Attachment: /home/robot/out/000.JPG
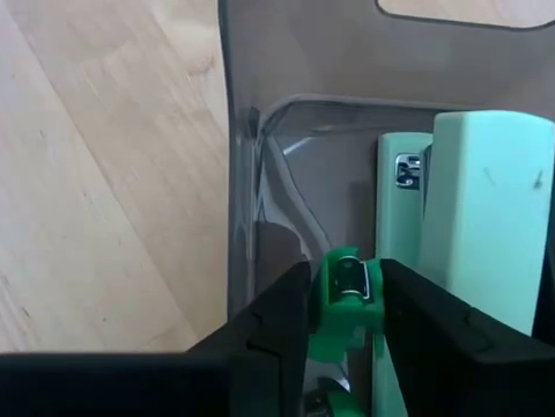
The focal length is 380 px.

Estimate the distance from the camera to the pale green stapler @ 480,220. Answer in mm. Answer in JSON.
{"answer_mm": 94}
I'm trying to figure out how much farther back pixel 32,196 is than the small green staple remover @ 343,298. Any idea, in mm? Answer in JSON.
{"answer_mm": 57}
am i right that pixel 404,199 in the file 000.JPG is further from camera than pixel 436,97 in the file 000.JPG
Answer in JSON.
{"answer": false}
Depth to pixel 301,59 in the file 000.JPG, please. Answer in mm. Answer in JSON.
{"answer_mm": 160}
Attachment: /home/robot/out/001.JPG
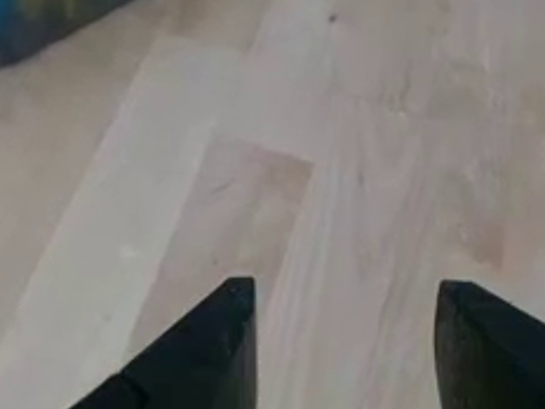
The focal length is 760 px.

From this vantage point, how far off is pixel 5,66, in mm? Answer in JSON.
{"answer_mm": 356}
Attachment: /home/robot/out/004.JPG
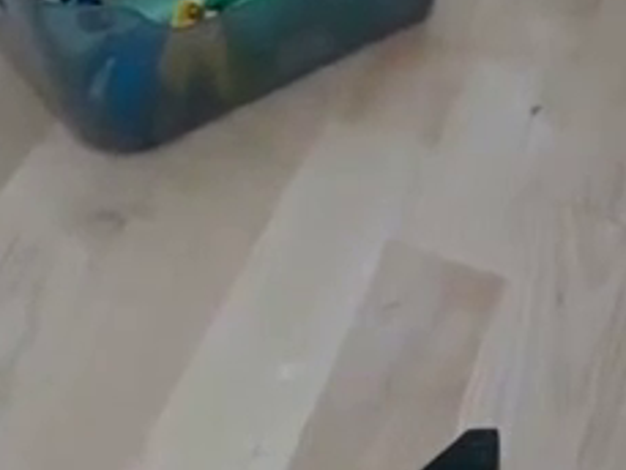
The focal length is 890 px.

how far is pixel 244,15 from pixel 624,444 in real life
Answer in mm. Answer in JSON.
{"answer_mm": 216}
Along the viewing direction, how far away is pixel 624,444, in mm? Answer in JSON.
{"answer_mm": 301}
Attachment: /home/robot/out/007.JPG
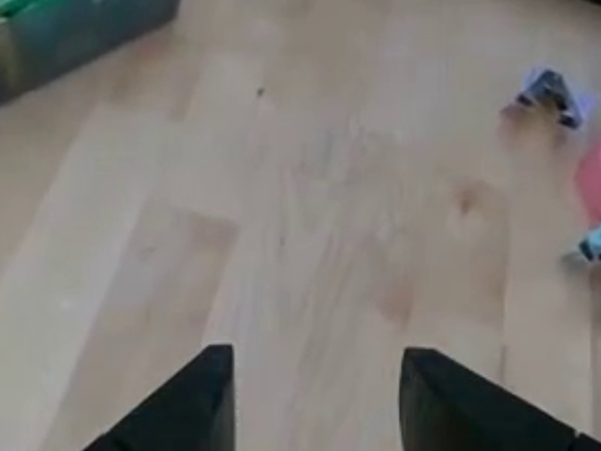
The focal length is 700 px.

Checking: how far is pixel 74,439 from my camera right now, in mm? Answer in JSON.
{"answer_mm": 274}
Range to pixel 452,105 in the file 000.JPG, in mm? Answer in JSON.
{"answer_mm": 161}
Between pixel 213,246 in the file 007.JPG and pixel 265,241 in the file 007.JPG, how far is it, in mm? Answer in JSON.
{"answer_mm": 26}
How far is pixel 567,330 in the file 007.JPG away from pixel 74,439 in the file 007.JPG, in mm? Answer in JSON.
{"answer_mm": 243}
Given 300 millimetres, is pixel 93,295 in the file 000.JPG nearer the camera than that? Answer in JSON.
{"answer": true}
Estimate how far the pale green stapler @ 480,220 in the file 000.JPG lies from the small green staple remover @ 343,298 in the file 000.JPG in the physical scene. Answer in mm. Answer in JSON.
{"answer_mm": 42}
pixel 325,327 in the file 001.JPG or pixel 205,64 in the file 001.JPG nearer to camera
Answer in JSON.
{"answer": "pixel 325,327 in the file 001.JPG"}
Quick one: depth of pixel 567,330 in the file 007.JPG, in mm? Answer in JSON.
{"answer_mm": 362}
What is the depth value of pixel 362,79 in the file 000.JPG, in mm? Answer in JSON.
{"answer_mm": 161}
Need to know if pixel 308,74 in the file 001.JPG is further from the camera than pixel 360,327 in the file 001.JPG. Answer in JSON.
{"answer": true}
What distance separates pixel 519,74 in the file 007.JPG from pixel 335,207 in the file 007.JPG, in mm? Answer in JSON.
{"answer_mm": 177}
